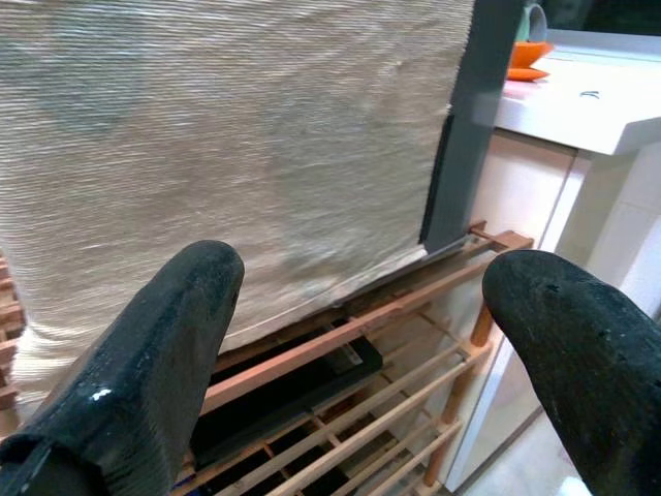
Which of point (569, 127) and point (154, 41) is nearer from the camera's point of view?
point (154, 41)

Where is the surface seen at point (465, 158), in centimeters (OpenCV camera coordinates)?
(12.7, -8.1, 39.0)

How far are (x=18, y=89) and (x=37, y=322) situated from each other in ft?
0.365

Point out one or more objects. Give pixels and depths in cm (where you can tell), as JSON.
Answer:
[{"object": "wooden rack", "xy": [412, 311]}, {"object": "cloth", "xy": [226, 133], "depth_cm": 21.7}]

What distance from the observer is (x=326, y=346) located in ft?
1.101

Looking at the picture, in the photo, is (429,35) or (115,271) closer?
(115,271)

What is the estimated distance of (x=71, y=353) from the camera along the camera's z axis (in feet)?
0.713

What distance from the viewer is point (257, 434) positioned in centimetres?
43.2

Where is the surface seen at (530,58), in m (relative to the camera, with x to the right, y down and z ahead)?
(0.364, -0.338, 0.748)

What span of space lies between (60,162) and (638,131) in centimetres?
53.7

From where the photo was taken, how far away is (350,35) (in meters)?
0.239

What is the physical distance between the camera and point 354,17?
235 millimetres

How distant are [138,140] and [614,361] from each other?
196mm

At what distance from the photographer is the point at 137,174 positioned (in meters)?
0.199

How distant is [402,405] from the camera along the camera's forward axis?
52.0 centimetres

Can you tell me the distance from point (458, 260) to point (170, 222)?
13.83 inches

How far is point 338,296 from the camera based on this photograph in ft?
1.094

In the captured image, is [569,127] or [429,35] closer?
[429,35]
